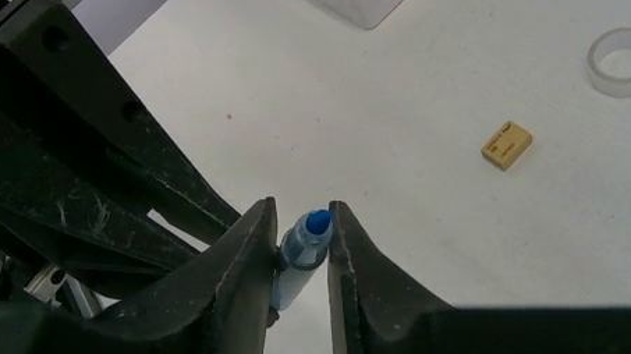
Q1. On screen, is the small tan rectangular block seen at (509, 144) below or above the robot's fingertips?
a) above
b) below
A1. a)

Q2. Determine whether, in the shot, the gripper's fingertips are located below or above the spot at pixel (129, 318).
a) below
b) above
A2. b)

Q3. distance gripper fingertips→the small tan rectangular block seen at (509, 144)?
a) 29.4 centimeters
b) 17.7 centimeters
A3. a)

